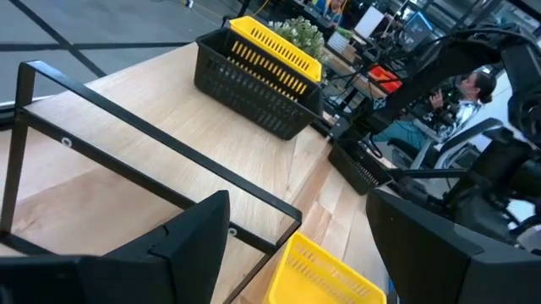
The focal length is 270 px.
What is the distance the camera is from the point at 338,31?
2.116m

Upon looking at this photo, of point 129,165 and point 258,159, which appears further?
point 258,159

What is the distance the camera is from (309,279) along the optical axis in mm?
382

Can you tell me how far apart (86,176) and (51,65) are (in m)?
1.720

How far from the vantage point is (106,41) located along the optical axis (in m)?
2.026

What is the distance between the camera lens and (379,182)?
76.4 centimetres

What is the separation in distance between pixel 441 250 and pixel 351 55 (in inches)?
90.96

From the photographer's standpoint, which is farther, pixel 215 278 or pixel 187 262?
pixel 215 278

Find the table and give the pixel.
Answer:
(161,127)

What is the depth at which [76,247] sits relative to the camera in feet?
0.876

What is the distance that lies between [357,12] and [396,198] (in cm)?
368.3

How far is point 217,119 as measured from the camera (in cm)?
29.1

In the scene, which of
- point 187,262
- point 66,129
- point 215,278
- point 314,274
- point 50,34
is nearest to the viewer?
point 187,262

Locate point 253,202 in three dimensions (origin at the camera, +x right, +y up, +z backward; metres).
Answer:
(-0.016, -0.039, -0.227)

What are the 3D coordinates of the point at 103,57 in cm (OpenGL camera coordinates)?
(-116.9, 66.9, -186.9)

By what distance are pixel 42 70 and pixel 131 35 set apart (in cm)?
256.8

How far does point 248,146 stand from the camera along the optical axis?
0.931ft

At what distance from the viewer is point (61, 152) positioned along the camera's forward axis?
329mm
